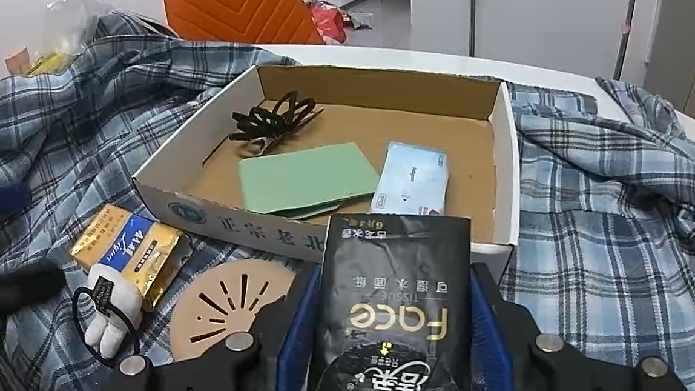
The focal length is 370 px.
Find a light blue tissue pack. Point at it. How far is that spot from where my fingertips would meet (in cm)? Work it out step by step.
Where the fingertips would meet: at (391, 278), depth ≈ 12.9 cm
Light blue tissue pack: at (412, 180), depth ≈ 22.3 cm
Forward = object depth − fingertip depth = 22.3 − 12.9 = 9.4 cm
Right of the fingertips ≈ 1.3 cm
Down from the fingertips ≈ -3.4 cm
Total distance = √(forward² + right² + down²) = √(9.4² + 1.3² + (-3.4)²) = 10.1 cm
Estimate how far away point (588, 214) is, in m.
0.231
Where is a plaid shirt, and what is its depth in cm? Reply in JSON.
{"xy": [633, 225], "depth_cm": 22.5}
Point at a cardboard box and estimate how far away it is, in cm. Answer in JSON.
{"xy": [269, 230], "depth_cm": 19.5}
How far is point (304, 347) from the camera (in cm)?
8.7
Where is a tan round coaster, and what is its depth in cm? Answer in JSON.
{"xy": [227, 307], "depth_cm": 16.9}
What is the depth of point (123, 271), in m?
0.181
